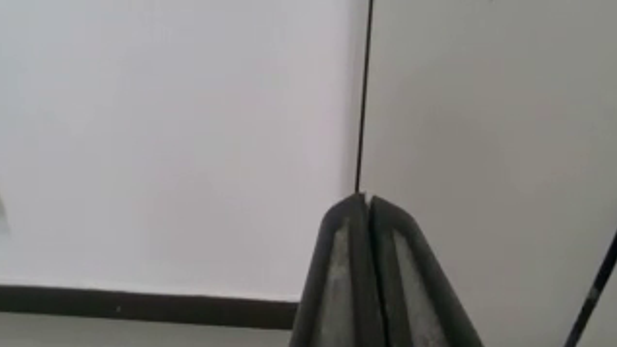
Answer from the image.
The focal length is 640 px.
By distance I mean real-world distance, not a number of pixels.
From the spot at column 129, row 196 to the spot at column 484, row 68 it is 0.60m.
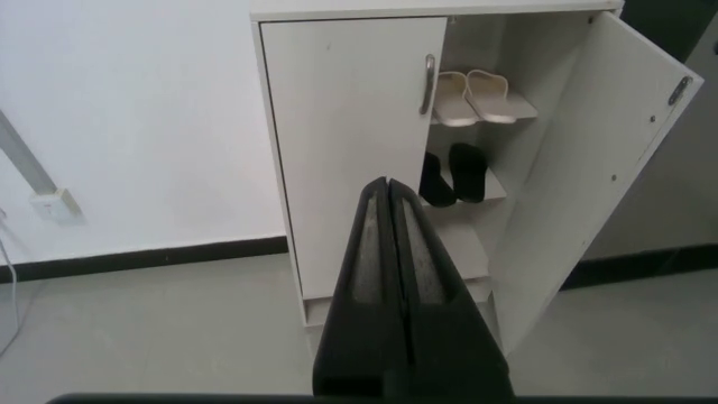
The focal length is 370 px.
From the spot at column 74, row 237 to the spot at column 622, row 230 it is 1.44m.
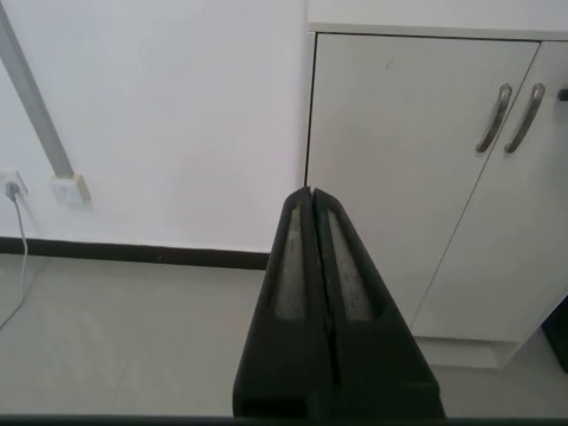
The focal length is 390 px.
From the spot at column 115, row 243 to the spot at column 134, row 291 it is 0.14m.
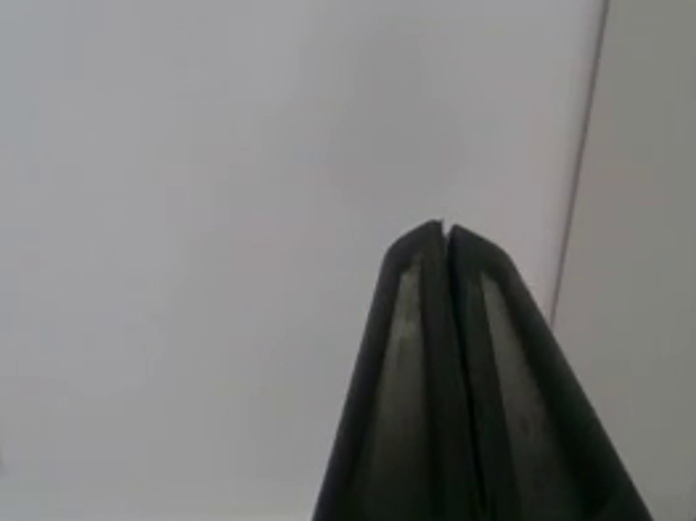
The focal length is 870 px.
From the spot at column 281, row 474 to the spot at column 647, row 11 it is 0.56m.
